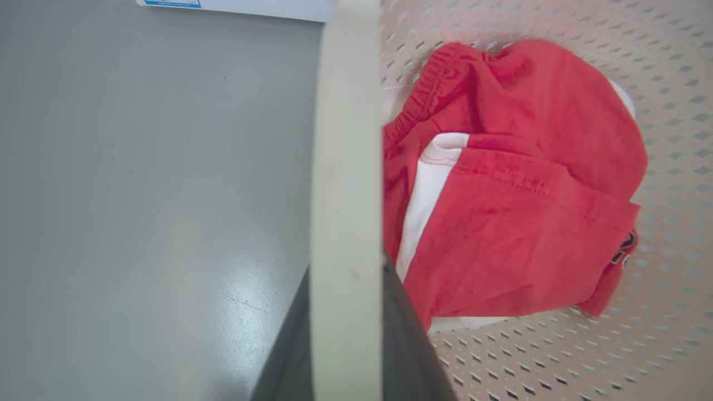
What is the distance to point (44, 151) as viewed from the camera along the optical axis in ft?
0.605
